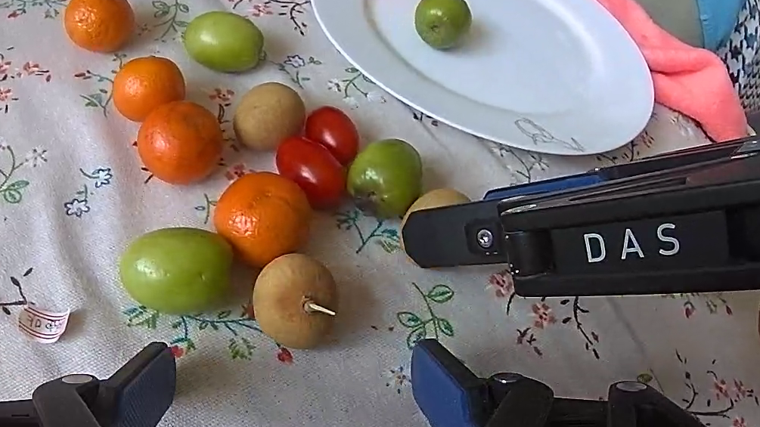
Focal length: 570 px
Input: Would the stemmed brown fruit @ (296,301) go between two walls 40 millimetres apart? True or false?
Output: True.
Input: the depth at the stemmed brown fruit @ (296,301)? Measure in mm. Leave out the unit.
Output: 162
